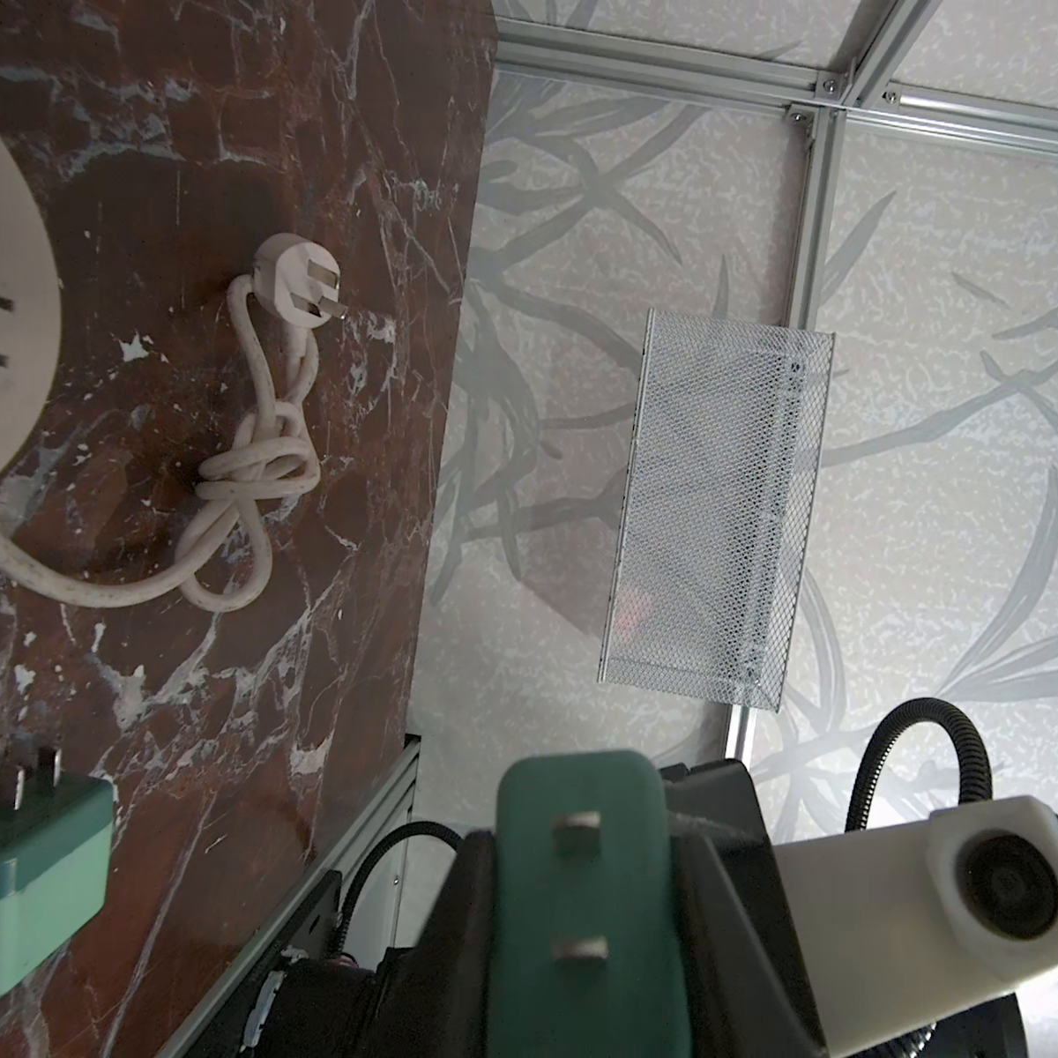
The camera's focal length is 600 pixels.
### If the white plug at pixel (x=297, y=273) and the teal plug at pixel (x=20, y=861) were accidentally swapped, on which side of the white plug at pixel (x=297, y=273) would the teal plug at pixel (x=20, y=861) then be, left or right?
right

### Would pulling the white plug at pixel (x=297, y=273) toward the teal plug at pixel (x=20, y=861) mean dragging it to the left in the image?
yes

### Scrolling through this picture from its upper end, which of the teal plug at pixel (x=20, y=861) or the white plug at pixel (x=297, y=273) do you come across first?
the white plug

